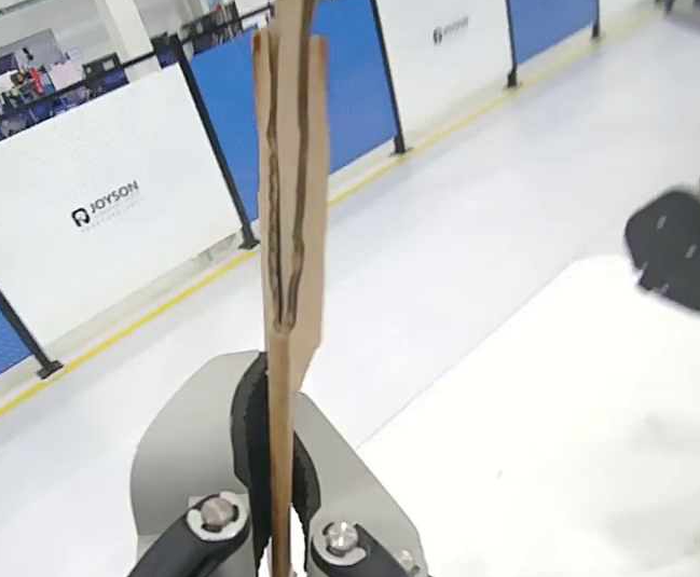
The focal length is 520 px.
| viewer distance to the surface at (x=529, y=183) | 290 cm |
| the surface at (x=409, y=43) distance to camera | 372 cm |
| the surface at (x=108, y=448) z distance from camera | 180 cm |
